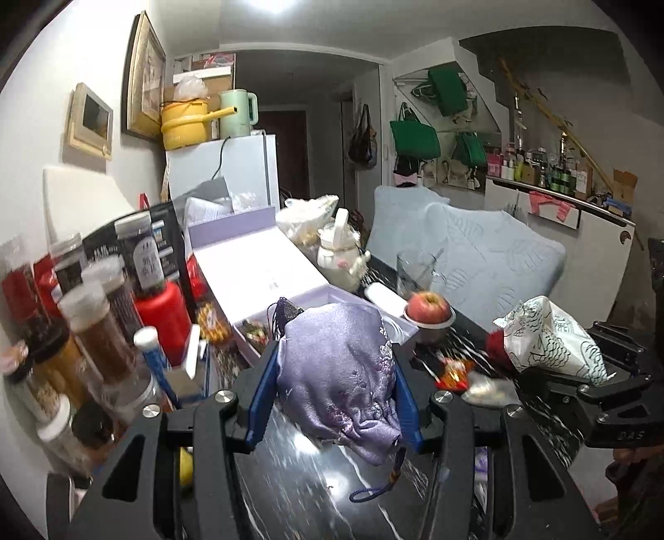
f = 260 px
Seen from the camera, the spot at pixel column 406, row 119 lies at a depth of 179.3cm.
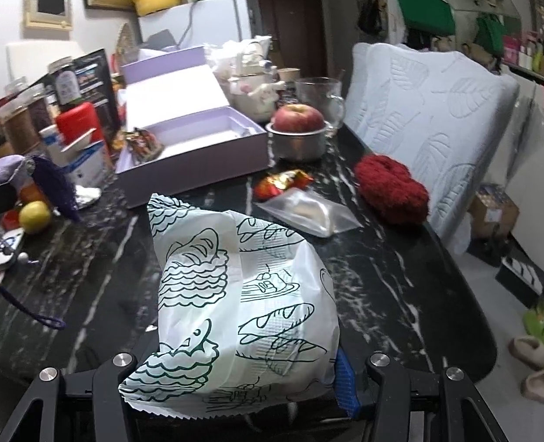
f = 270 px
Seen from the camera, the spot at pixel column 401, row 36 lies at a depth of 146.0cm.
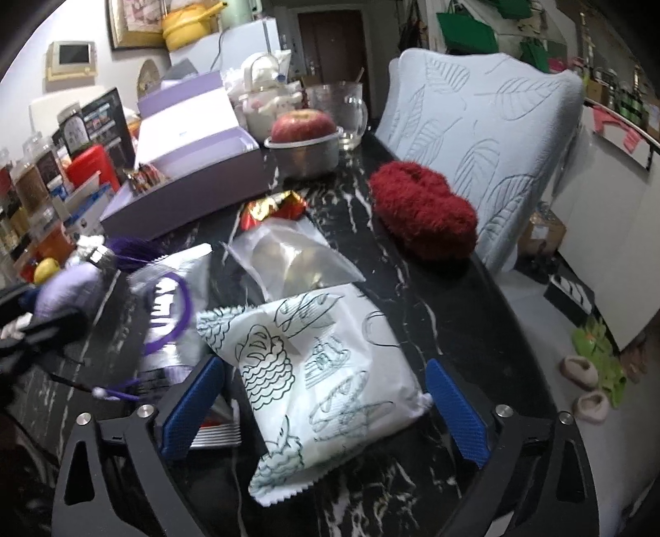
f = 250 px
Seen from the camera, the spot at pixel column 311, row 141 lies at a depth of 24.1cm.
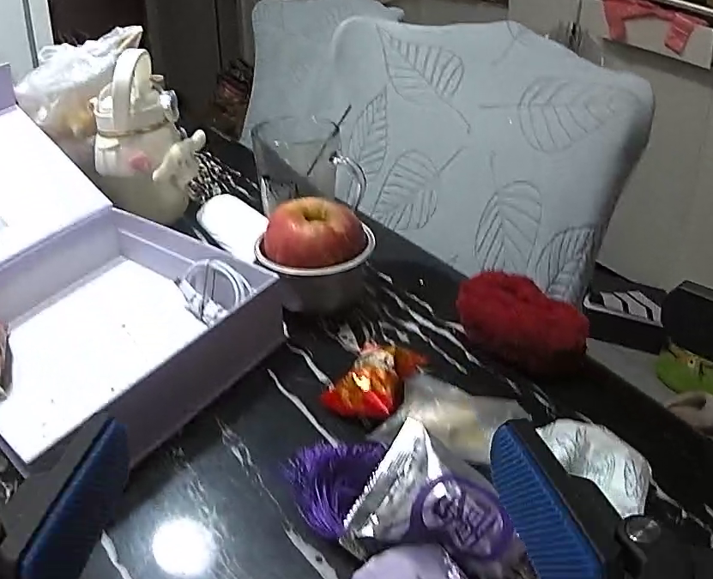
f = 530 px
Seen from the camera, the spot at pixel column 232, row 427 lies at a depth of 33.4cm.
